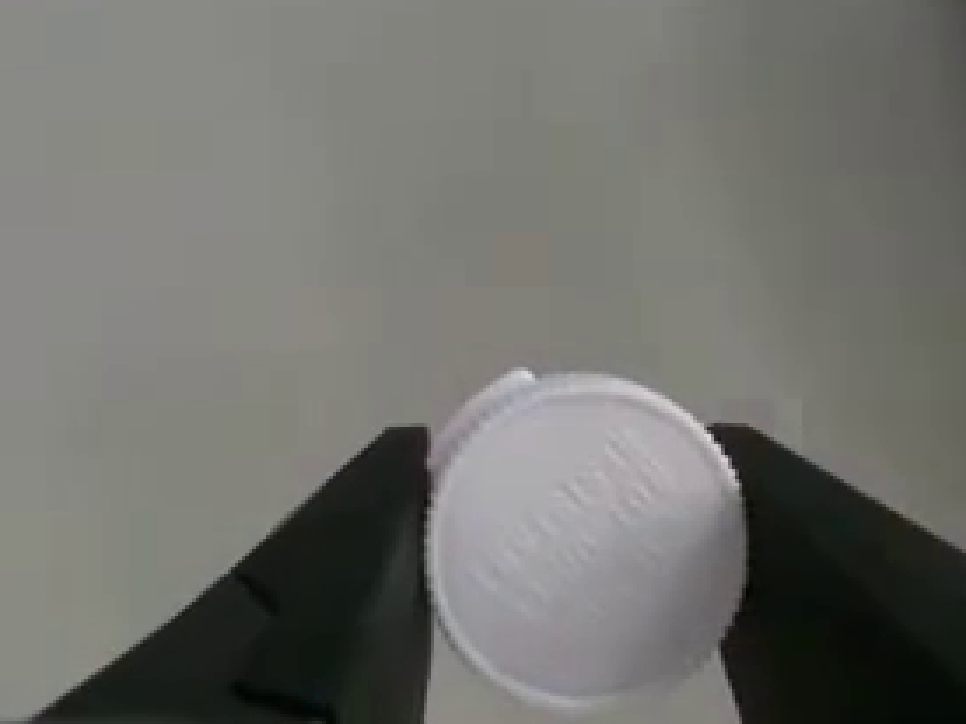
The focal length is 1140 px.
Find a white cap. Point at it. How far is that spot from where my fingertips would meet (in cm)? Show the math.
Where the fingertips would meet: at (596, 486), depth ≈ 10.9 cm
White cap: at (582, 540), depth ≈ 9.1 cm
Ahead = object depth - fingertip depth = 9.1 - 10.9 = -1.8 cm
Right of the fingertips ≈ -0.3 cm
Down from the fingertips ≈ 0.1 cm
Distance = √(ahead² + right² + down²) = √((-1.8)² + (-0.3)² + 0.1²) = 1.8 cm
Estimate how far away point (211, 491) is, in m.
0.21
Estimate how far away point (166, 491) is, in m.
0.21
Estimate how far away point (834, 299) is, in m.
0.23
